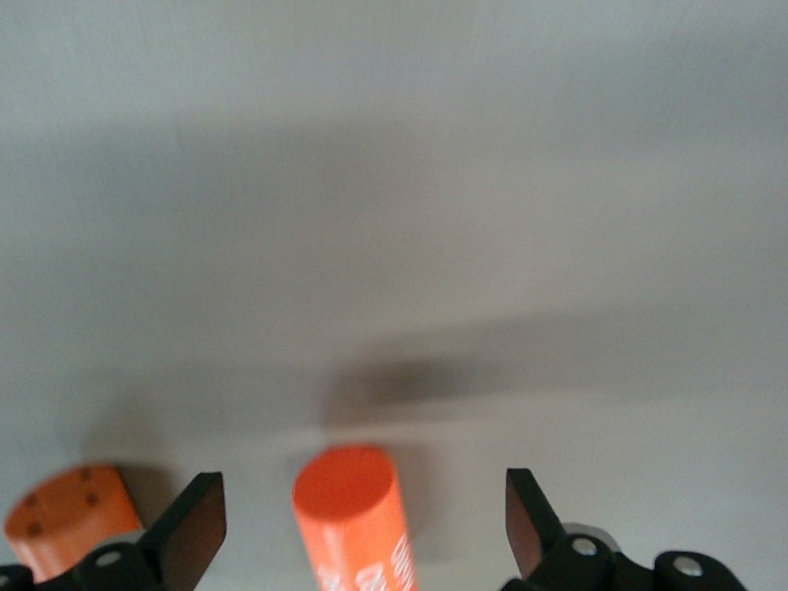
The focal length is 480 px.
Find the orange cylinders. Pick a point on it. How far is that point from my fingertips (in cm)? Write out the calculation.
Where the fingertips would meet: at (367, 481), depth ≈ 16.4 cm
Orange cylinders: at (351, 510), depth ≈ 19.5 cm
Ahead = object depth − fingertip depth = 19.5 − 16.4 = 3.1 cm
Right of the fingertips ≈ -0.9 cm
Down from the fingertips ≈ 2.4 cm
Total distance = √(ahead² + right² + down²) = √(3.1² + (-0.9)² + 2.4²) = 4.0 cm
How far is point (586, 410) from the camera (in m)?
0.211
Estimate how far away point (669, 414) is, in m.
0.210
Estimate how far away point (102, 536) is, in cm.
21.7
